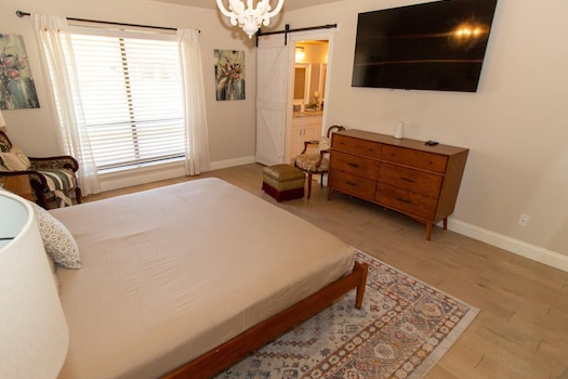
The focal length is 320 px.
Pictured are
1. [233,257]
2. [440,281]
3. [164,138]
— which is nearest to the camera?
[233,257]

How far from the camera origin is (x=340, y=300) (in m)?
2.41

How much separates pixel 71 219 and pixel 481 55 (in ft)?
12.5

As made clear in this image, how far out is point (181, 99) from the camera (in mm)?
4882

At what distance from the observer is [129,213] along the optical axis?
2.41m

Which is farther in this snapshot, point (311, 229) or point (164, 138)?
point (164, 138)

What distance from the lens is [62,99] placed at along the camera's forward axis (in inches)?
150

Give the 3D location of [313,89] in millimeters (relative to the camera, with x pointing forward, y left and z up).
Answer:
(6769, -597, 2087)

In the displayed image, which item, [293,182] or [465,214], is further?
[293,182]

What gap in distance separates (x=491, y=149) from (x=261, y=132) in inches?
142

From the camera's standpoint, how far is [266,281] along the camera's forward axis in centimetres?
172

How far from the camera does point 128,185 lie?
184 inches

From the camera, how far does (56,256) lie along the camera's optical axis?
160 centimetres

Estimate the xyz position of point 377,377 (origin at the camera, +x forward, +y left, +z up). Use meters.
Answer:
(1.81, -0.53, -1.09)

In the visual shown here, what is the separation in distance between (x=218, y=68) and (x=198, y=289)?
14.2 ft

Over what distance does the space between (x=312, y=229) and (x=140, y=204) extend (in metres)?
1.45

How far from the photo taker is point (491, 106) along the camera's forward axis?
3.17 meters

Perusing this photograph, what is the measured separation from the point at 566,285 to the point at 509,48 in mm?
2125

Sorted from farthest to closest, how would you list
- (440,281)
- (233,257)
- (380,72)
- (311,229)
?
(380,72), (440,281), (311,229), (233,257)

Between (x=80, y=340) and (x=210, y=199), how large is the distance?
1.55m

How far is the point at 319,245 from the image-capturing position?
2084 mm

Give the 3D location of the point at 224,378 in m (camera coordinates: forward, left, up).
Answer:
(1.74, 0.34, -1.07)

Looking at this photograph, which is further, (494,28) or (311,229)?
(494,28)
